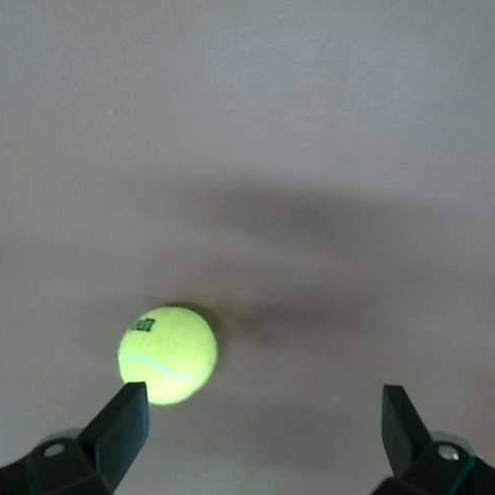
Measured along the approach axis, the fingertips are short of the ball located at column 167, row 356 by 9.7 centimetres.
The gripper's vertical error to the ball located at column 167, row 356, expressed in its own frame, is 2.2 centimetres down.
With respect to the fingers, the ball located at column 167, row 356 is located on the left.
